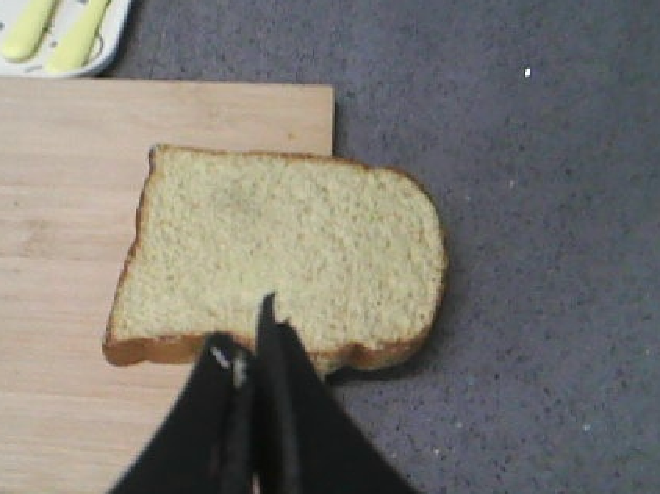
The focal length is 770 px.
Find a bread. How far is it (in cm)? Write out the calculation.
Pixel: (330, 235)
Opposite edges: (128, 254), (444, 276)
Span in pixels = √((444 - 128)² + (276 - 254)²) = 317 px
Physical span ≈ 13.8 cm
Depth = focal length · physical span / span in pixels = 770 · 13.8 / 317 = 33.5 cm
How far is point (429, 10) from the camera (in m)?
0.505
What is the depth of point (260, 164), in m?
0.374
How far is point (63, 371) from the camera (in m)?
0.329
